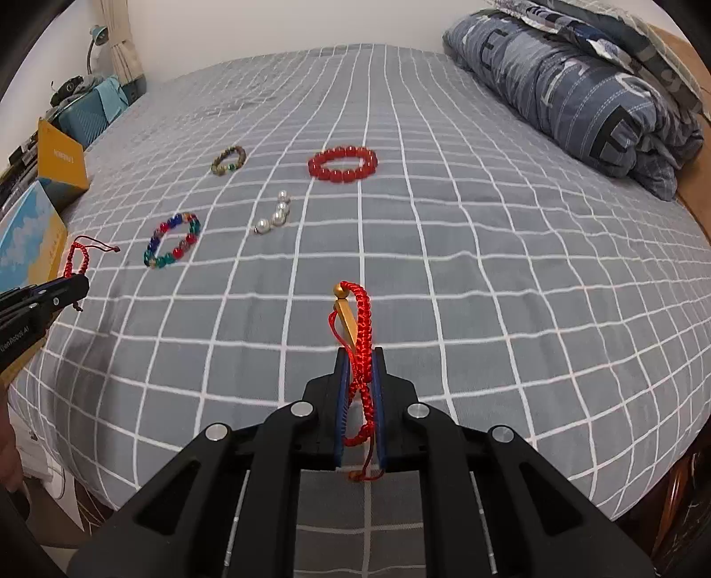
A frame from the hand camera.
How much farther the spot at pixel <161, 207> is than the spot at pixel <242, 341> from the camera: 9 centimetres.
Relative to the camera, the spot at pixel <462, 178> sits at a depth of 27 centimetres.
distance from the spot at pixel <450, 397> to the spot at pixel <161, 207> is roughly 34 centimetres
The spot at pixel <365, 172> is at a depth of 27 centimetres.
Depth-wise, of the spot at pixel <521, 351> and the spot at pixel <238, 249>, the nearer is the spot at pixel <521, 351>.
